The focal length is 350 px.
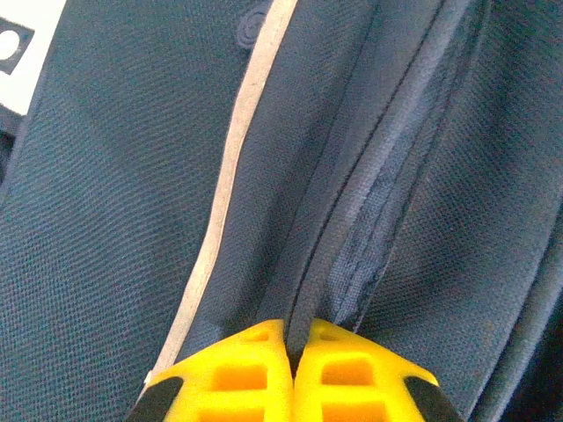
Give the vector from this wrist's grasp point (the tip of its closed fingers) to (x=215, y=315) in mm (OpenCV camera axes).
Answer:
(-22, -2, 15)

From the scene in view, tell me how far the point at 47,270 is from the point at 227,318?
6.9 centimetres

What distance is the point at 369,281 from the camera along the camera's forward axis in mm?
93

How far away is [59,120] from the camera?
5.24 inches

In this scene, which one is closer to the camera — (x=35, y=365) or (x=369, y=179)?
(x=369, y=179)

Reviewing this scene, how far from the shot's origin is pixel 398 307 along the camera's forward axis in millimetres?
92

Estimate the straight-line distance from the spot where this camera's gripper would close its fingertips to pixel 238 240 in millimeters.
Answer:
33

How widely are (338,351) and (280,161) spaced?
0.187 feet

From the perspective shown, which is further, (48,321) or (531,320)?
(48,321)

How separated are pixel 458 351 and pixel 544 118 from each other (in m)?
0.062

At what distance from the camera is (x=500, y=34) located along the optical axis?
9.2 centimetres

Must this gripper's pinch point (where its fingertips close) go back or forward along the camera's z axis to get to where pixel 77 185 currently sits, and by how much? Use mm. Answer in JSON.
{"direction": "forward", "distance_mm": 33}

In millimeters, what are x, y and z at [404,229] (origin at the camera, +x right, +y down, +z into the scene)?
(33, 5, 91)

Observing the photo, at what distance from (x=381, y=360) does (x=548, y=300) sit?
0.048 m

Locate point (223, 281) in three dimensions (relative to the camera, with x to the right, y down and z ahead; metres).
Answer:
(-0.018, 0.022, 0.109)

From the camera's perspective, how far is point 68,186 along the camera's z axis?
0.127 metres

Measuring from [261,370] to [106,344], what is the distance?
0.071 metres

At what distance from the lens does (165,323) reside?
11.4cm

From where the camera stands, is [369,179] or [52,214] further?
[52,214]

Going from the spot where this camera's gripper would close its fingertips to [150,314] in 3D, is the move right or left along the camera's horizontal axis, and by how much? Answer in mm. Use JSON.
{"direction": "left", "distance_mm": 45}

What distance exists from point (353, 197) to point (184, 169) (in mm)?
66

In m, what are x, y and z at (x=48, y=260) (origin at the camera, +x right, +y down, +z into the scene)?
(-0.082, 0.018, 0.122)

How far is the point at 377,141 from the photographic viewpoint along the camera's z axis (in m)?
0.074

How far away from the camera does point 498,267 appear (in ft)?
0.285

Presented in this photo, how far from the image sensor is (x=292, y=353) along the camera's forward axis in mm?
72
